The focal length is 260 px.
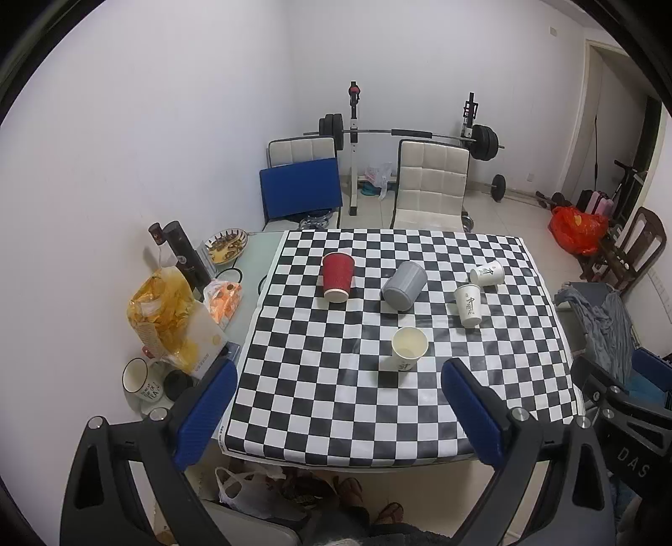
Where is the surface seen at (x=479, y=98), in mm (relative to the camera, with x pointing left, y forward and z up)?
(-1347, 1693, 1766)

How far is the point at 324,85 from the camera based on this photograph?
1.81 metres

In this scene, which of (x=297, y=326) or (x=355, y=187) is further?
(x=355, y=187)

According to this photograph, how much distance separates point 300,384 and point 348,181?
7.695 ft

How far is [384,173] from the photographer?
230.0 centimetres

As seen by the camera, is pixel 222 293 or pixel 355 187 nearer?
pixel 222 293

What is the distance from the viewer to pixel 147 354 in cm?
52.5

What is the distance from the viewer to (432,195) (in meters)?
1.37

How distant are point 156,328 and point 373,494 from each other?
1099mm

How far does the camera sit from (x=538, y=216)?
2.14m

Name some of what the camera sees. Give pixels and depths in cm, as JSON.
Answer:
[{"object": "bowl", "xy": [227, 246], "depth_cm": 84.7}, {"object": "mug", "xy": [141, 380], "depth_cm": 46.8}, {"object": "checkered cloth", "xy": [336, 403], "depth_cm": 50.5}, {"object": "barbell rack", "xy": [403, 133], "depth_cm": 178.7}, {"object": "white printed cup", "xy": [468, 305], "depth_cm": 57.3}, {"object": "dark bottle", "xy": [185, 256], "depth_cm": 58.8}]

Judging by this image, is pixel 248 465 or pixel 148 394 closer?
pixel 148 394

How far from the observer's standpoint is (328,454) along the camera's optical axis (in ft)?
1.42

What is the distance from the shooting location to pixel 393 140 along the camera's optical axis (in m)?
2.13

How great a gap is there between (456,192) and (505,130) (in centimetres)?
157.0

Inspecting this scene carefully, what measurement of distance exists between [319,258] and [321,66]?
6.721ft

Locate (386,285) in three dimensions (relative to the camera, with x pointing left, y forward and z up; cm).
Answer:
(-12.0, 62.6, -0.2)

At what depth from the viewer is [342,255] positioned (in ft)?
2.22
